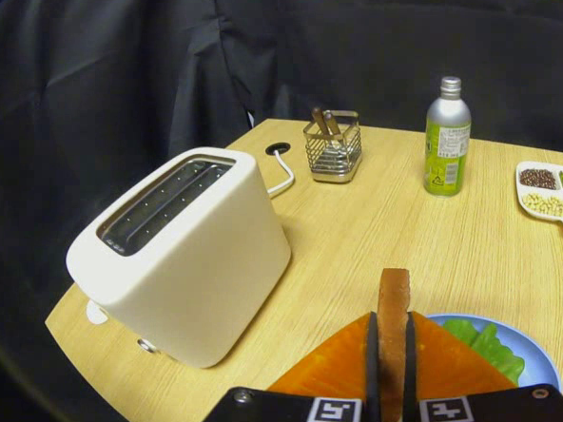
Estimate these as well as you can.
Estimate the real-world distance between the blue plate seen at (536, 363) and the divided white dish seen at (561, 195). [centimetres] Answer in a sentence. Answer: It's about 32.3 cm.
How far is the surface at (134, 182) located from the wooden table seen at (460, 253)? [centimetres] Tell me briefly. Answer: Close to 85.4 cm.
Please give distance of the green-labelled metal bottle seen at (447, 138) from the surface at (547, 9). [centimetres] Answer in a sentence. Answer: The distance is about 41.4 cm.
